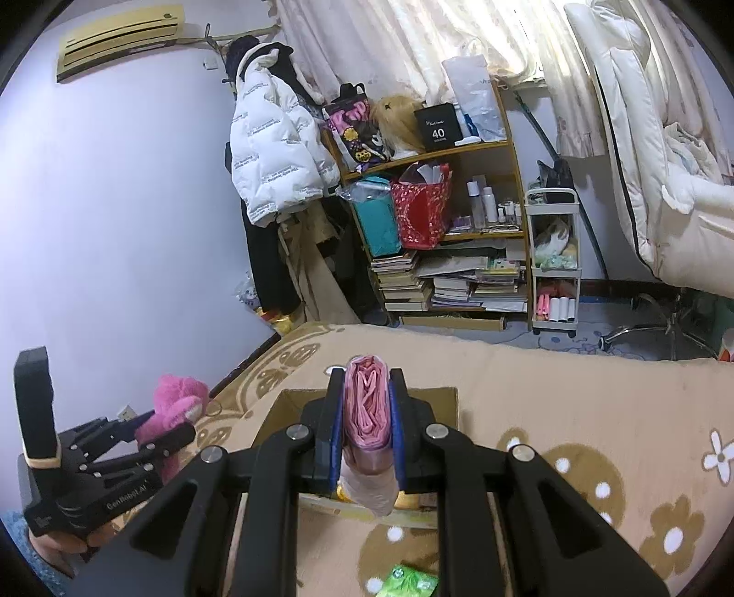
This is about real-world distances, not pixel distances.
I want to know how far the point at (554, 370) is from the point at (257, 297).
About 1241 millimeters

What's the depth to the point at (414, 65)?
About 824 millimeters

Between the point at (194, 165) and the point at (511, 424), which is further from where the shot was taken?
The point at (194, 165)

Measure the straight-line distance from the point at (380, 302) to the point at (511, 424).
About 1033 millimeters

Need to know if the point at (257, 297) is further from the camera than the point at (554, 370).
Yes

From the point at (194, 165), how far is the point at (414, 65)?
About 1110 millimeters

